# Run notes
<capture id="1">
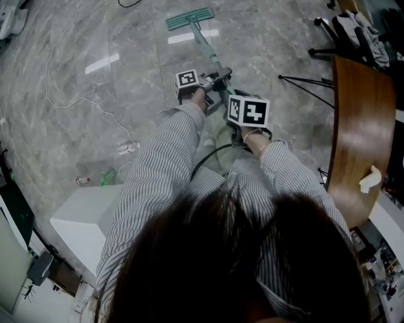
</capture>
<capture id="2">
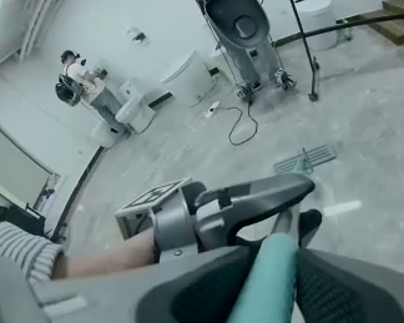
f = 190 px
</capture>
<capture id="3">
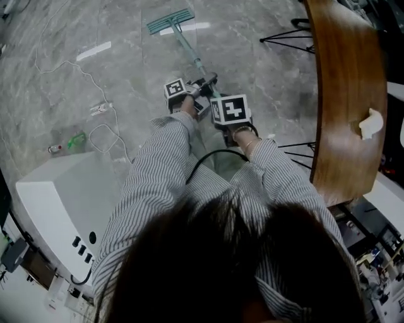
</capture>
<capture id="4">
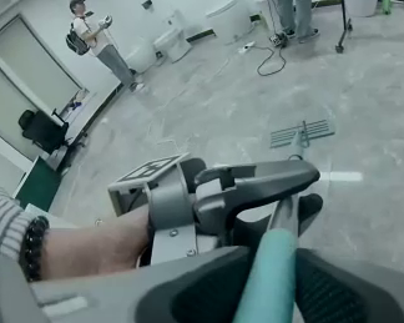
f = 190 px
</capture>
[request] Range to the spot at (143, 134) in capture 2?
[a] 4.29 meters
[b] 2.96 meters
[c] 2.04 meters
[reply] [b]
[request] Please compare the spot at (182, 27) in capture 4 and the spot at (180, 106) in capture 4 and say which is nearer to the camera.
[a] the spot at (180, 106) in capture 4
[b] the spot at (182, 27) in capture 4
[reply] [a]
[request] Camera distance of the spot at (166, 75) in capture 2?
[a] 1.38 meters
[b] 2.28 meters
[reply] [b]
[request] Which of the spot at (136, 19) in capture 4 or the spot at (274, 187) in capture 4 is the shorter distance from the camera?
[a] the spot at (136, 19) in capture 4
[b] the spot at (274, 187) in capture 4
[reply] [b]
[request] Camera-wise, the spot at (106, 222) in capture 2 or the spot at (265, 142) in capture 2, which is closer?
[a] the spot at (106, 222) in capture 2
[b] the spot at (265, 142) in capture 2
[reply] [b]
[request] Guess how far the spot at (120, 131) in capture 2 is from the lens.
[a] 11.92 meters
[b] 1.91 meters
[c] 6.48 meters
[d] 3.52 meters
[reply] [d]
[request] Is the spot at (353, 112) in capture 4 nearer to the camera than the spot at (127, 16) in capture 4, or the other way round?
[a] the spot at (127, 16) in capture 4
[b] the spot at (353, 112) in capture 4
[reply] [b]
